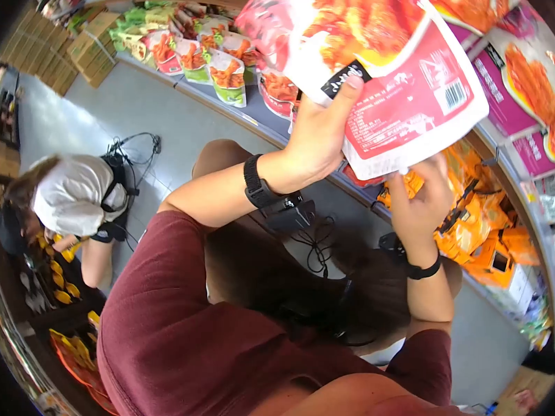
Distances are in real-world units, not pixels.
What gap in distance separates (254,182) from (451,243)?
802 mm

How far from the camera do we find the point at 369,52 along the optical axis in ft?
0.45

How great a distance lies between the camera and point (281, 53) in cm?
18.0

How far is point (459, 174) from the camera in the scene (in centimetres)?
50.7

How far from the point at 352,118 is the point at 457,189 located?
2.042ft

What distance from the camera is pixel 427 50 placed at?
0.381ft

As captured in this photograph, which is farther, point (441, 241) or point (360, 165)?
point (441, 241)

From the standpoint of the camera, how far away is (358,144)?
20.4 cm

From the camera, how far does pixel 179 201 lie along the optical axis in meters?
0.30

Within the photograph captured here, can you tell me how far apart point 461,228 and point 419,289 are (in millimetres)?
514

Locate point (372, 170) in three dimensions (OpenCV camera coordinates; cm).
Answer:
(10.3, -4.1, 21.3)

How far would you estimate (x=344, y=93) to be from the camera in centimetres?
16.9

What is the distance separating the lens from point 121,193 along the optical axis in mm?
786

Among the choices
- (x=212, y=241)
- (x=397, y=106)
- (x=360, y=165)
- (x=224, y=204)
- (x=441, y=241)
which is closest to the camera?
(x=397, y=106)

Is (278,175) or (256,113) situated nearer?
(278,175)

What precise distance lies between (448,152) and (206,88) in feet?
3.08

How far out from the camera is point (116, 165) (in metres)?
0.79

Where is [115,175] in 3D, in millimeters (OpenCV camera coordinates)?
(-754, -139, 772)

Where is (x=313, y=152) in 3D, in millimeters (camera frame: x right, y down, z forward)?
(35, -54, 200)

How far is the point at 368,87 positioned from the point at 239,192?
0.642 ft

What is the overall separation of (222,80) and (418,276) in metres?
0.77

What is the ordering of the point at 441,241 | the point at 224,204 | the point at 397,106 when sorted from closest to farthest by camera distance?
the point at 397,106, the point at 224,204, the point at 441,241

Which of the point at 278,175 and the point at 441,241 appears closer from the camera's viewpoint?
the point at 278,175
